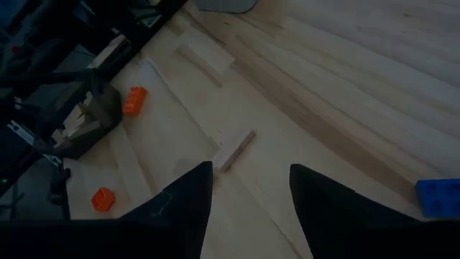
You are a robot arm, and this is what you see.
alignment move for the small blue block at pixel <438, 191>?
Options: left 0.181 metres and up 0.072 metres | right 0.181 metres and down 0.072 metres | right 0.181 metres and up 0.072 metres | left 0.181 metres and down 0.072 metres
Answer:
right 0.181 metres and down 0.072 metres
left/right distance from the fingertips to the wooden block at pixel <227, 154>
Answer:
Left 0.018 metres
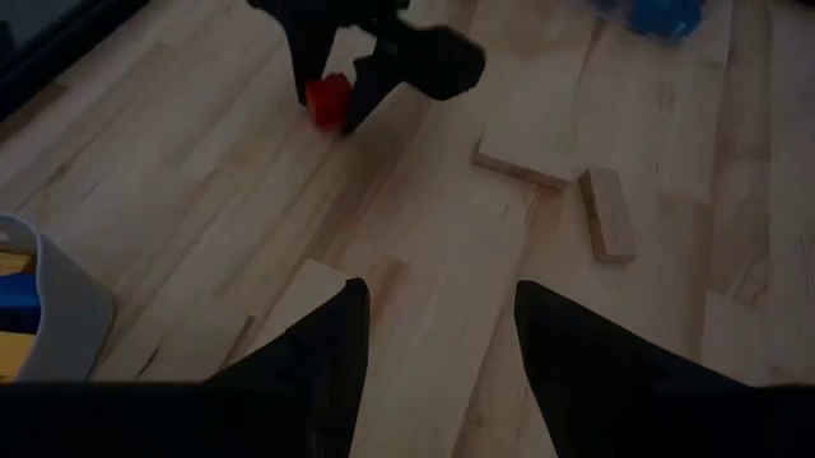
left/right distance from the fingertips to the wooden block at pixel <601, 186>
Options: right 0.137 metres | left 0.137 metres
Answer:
right 0.137 metres
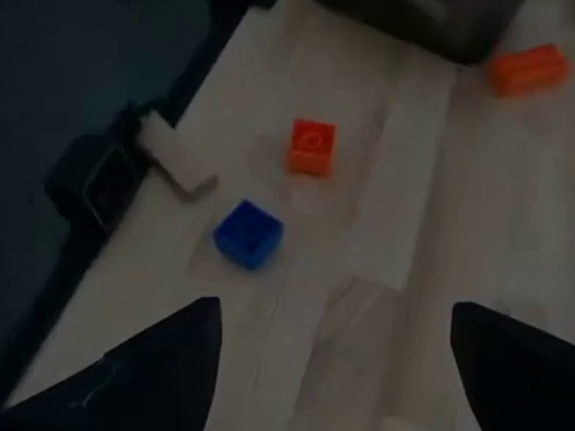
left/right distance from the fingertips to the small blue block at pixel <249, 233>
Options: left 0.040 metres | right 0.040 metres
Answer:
left 0.040 metres
